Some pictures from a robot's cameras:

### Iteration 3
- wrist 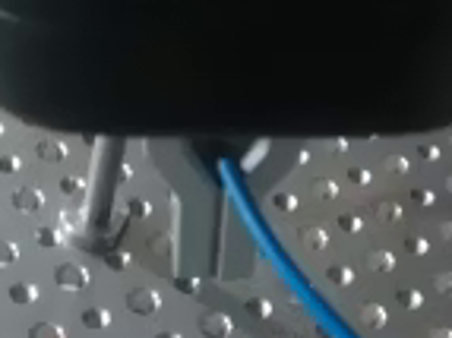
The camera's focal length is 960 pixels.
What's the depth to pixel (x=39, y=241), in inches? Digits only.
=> 10.1

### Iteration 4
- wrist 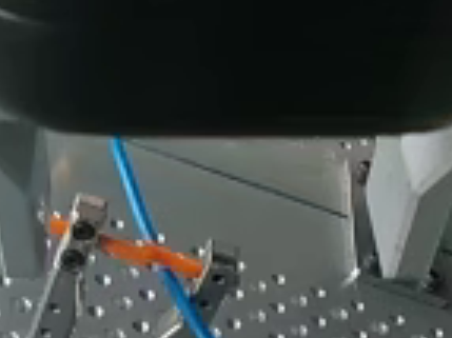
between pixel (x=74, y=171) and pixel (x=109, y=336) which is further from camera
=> pixel (x=74, y=171)
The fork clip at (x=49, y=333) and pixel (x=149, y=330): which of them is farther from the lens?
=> pixel (x=149, y=330)

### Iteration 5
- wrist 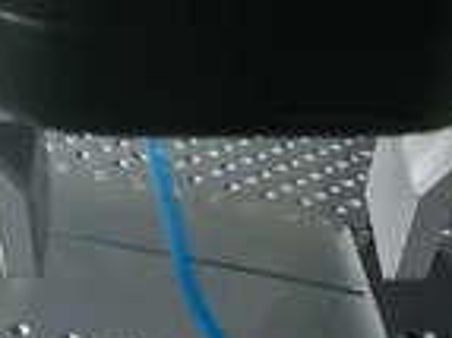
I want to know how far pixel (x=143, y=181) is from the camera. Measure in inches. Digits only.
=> 19.0

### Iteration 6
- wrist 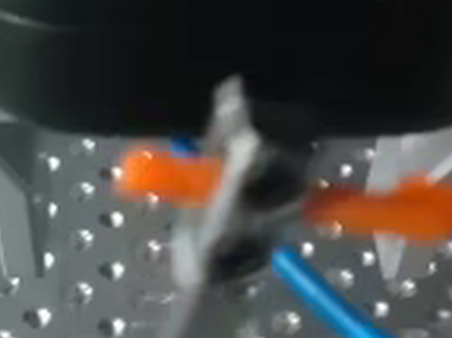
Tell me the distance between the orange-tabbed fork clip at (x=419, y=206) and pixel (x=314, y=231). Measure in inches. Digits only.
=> 9.3

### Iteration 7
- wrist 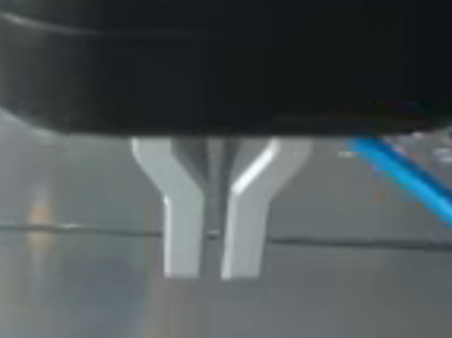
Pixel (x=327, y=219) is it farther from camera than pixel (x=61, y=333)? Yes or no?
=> Yes
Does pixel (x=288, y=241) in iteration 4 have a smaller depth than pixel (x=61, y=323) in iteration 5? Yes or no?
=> No

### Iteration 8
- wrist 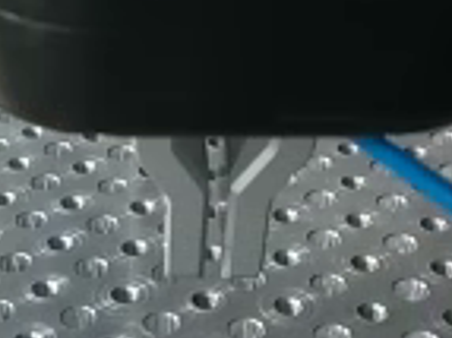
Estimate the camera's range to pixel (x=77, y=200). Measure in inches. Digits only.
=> 10.7
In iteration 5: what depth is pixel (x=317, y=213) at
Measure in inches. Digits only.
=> 20.0
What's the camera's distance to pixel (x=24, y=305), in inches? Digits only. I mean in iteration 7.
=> 11.5
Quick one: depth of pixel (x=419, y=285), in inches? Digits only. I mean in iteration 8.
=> 9.6
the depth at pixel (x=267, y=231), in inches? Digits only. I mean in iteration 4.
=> 18.7
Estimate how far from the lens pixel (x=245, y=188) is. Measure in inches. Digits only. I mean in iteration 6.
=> 2.4
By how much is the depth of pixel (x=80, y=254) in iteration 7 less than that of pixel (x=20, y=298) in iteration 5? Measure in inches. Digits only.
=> 2.6
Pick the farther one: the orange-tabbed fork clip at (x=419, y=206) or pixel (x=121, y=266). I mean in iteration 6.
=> pixel (x=121, y=266)
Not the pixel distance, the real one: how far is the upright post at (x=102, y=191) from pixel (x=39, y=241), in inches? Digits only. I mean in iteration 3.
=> 0.9
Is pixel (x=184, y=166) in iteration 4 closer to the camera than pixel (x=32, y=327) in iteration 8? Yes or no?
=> No
